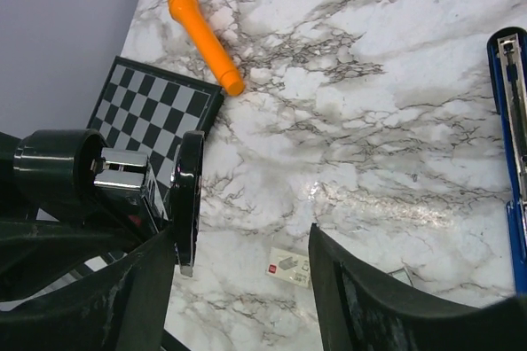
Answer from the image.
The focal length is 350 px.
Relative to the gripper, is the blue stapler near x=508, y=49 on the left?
No
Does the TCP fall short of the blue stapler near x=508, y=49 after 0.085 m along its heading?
Yes
